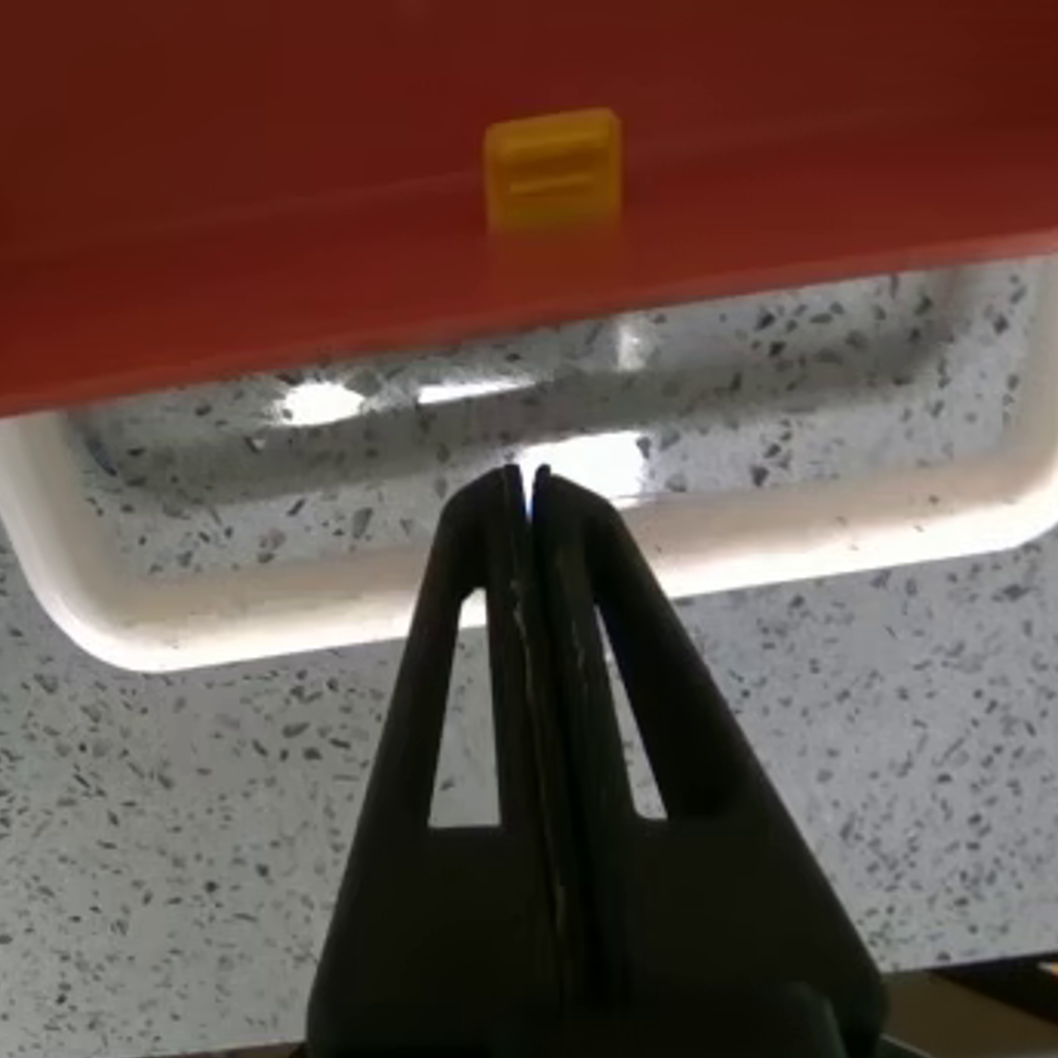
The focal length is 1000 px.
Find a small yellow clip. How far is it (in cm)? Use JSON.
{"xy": [552, 170], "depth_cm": 10.9}
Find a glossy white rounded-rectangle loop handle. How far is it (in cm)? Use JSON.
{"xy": [721, 545], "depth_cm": 13.8}
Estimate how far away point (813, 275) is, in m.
0.087
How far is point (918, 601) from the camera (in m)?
0.189
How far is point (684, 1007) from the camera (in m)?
0.065
